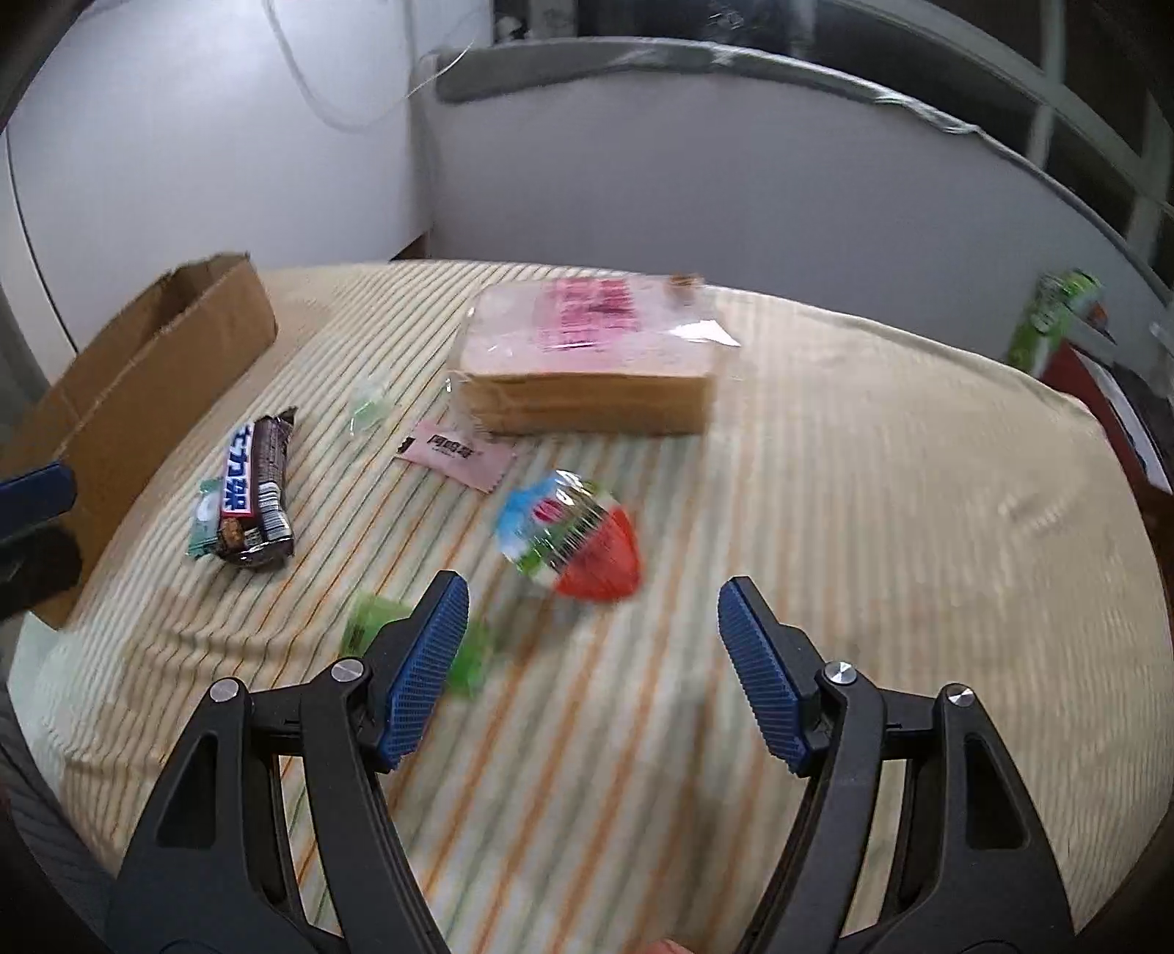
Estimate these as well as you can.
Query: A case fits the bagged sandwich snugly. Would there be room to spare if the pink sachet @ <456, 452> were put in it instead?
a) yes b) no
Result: a
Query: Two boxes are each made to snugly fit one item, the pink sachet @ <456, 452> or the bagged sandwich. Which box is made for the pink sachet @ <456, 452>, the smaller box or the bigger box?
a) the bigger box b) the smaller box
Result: b
